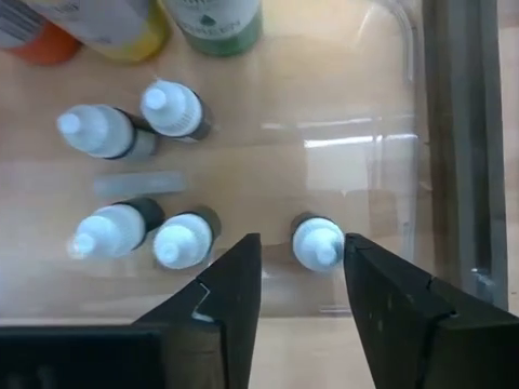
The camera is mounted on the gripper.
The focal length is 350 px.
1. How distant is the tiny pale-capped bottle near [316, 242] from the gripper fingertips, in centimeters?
Roughly 1.0 cm.
